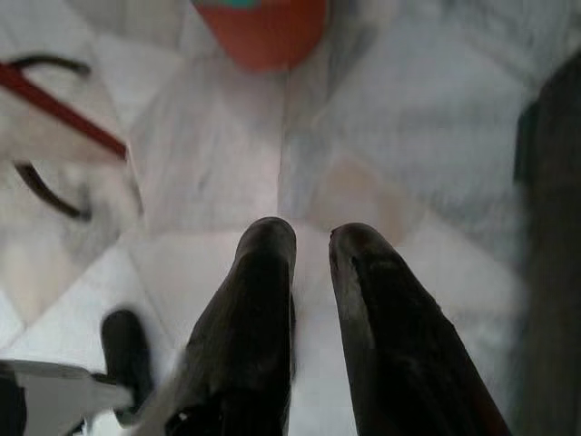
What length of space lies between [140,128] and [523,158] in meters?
0.689

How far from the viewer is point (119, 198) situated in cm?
67.9

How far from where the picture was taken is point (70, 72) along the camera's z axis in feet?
2.297

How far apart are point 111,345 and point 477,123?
2.473 feet

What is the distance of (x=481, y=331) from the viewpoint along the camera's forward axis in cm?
64.1

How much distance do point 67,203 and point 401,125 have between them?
0.605 m

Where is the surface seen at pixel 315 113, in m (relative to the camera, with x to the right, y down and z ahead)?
(0.049, -0.185, 0.675)

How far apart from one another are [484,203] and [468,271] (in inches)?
4.88

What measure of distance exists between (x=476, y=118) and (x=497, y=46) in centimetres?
14.6

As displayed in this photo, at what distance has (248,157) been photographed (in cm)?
67.6

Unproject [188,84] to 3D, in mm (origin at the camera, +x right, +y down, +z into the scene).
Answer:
(-190, -243, 688)

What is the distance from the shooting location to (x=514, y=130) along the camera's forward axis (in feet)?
2.163

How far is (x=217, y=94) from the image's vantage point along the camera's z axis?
2.245 feet

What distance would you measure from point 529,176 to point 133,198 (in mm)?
692

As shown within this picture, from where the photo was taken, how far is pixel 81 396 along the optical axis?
1.463 ft

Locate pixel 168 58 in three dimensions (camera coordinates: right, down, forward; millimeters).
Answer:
(-229, -295, 692)

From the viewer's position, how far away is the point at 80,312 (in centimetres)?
67.0

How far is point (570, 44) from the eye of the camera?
2.207 ft
